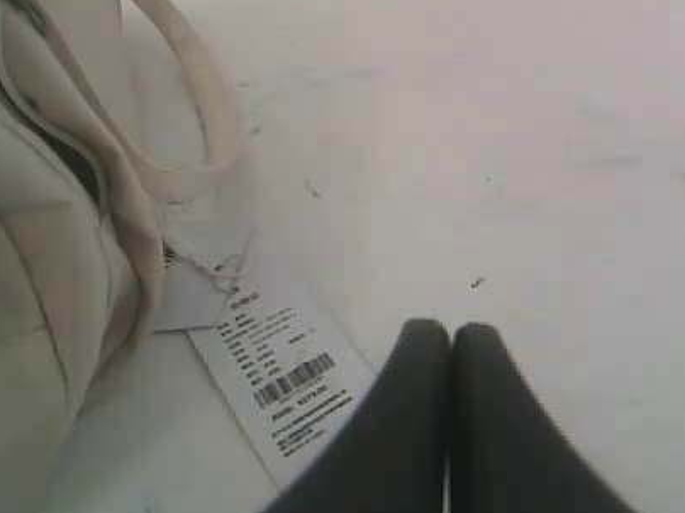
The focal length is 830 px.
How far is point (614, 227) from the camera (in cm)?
37.1
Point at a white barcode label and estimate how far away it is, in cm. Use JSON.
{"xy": [292, 378], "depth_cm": 30.8}
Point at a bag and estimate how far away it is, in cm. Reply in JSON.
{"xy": [36, 187], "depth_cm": 23.1}
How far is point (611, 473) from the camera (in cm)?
27.3
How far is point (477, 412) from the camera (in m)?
0.09
